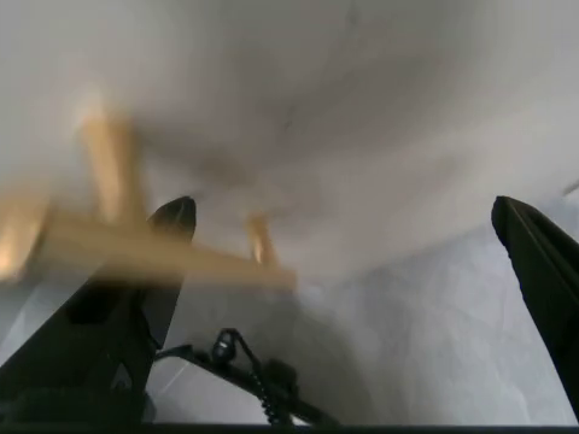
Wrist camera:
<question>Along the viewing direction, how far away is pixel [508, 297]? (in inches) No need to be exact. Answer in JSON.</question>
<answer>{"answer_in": 25}</answer>
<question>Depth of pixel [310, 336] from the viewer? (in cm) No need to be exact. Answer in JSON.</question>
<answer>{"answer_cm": 72}</answer>
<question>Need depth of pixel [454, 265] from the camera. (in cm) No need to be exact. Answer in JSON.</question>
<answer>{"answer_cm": 68}</answer>
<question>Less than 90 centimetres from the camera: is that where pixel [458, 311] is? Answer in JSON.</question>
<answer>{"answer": true}</answer>
